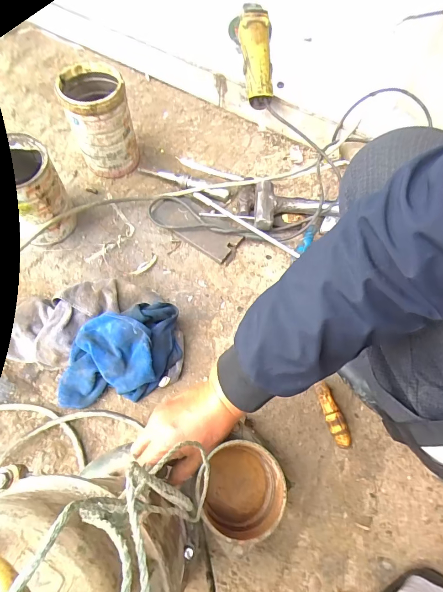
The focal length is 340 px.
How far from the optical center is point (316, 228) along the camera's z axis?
719 mm

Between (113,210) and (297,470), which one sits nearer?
(297,470)

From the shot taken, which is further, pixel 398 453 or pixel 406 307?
pixel 398 453

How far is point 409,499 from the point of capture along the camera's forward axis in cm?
54.1

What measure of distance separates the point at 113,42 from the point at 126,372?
39.61 inches

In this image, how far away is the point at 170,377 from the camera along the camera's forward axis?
59.7cm

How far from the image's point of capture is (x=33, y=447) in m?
0.558

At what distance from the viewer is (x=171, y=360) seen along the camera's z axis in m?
0.595

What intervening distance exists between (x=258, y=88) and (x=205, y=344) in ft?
1.896

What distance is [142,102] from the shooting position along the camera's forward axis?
3.098 feet

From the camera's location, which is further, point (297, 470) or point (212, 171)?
point (212, 171)

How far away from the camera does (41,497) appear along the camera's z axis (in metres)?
0.180

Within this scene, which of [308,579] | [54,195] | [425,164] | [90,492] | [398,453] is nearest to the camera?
[90,492]

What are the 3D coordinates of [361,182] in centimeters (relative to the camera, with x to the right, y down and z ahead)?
(14.6, -11.8, 35.6)

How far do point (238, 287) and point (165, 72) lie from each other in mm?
731

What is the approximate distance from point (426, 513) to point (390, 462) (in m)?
0.083

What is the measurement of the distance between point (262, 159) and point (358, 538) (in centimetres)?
79.0

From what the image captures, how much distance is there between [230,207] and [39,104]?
25.16 inches

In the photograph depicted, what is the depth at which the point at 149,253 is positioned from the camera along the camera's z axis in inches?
28.90

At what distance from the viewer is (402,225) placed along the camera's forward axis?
24.6cm

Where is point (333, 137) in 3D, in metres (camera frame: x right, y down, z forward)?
(0.258, -0.366, 0.787)

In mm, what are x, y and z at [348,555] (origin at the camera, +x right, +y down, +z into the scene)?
(188, 384, 506)

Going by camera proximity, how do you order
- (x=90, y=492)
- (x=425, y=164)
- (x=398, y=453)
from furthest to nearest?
(x=398, y=453) → (x=425, y=164) → (x=90, y=492)
